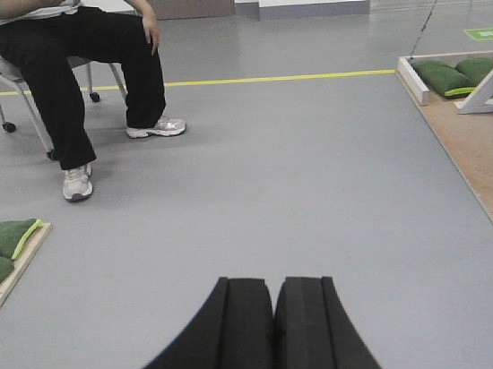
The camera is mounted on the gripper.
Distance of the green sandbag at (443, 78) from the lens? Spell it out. Ninety-one inches
